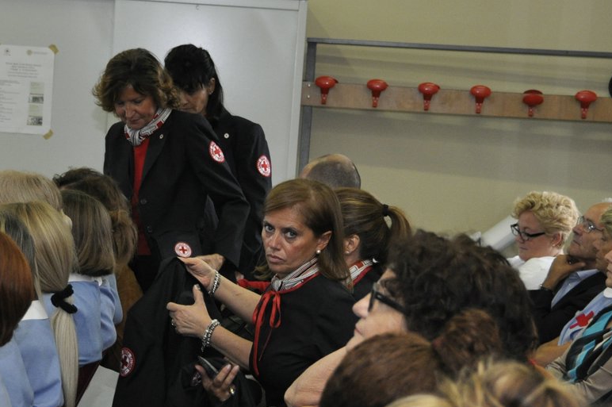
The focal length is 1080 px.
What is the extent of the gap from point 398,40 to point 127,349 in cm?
348

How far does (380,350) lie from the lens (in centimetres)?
163

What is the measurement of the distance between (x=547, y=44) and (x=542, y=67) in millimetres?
128

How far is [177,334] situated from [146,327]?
100mm

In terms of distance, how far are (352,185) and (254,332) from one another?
1000mm

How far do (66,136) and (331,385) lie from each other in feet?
14.6

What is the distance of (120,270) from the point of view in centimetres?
412

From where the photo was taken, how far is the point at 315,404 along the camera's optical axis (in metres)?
2.29

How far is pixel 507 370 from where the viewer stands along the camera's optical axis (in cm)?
139

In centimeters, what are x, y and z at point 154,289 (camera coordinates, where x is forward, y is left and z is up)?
(326, 46, -26)

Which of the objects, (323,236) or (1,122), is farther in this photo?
(1,122)

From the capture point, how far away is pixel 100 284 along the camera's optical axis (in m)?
3.43

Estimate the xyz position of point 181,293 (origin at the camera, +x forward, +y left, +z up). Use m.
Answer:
(3.25, 0.38, -0.27)

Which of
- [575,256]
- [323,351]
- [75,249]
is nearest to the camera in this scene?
[323,351]

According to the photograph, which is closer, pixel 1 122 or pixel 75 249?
pixel 75 249

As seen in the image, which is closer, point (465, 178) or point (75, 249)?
point (75, 249)

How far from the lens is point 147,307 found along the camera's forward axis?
10.6 feet

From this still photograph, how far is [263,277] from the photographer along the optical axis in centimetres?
360

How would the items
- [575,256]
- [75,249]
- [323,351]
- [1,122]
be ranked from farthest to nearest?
[1,122] → [575,256] → [75,249] → [323,351]

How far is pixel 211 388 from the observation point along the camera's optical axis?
10.1 ft

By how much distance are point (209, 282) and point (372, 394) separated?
169 cm

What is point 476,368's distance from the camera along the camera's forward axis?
152 centimetres

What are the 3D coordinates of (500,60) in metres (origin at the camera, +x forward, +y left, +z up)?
(6.33, -1.10, 0.81)
